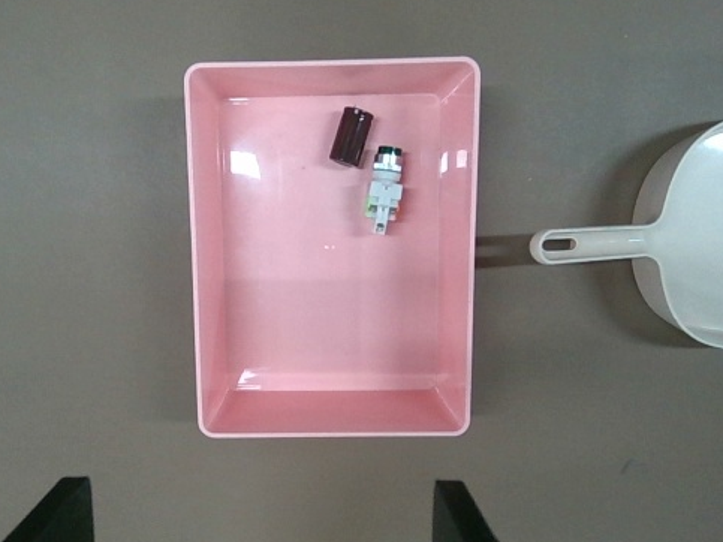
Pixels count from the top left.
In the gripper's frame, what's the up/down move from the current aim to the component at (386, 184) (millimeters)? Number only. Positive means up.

132

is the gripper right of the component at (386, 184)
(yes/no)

no

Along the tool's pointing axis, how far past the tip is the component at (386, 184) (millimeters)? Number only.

393

